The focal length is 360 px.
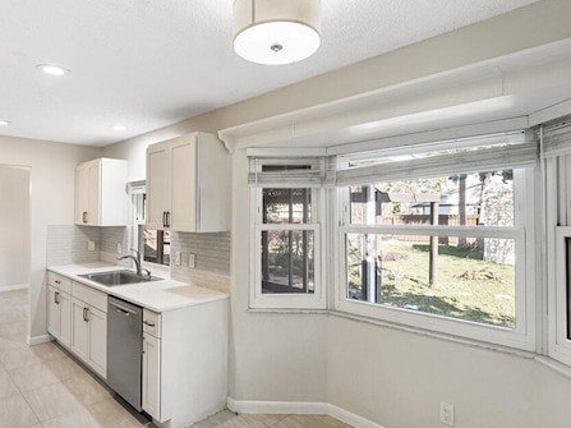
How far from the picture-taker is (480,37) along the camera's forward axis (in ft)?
5.79

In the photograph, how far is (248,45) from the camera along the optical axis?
132 cm

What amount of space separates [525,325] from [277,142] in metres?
1.80

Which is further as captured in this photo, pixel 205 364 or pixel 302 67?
pixel 205 364

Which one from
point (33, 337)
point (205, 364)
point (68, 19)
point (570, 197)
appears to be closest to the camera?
point (68, 19)

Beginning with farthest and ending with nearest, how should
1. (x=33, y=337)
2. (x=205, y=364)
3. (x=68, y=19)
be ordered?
(x=33, y=337)
(x=205, y=364)
(x=68, y=19)

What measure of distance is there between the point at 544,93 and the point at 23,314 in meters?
6.17

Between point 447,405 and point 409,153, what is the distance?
1534mm

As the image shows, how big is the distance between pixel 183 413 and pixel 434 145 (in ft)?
8.02

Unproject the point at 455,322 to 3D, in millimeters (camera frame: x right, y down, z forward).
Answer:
(994, 648, 2291)

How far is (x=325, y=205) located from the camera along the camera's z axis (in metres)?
2.83

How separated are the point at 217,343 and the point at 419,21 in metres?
2.40

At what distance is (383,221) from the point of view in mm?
2650

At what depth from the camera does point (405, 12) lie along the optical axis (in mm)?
1662

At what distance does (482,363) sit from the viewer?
2156 millimetres

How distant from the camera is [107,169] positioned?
151 inches

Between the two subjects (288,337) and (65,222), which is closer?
(288,337)

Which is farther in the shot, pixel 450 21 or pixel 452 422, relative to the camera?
pixel 452 422

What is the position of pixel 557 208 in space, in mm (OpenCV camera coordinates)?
(1362, -24, 2017)

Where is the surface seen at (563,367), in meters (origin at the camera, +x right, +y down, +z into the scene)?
(1.33, 0.74, 1.91)

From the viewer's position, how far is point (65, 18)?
1552mm

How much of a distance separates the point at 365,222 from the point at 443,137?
0.77m

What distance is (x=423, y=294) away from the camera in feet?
8.15
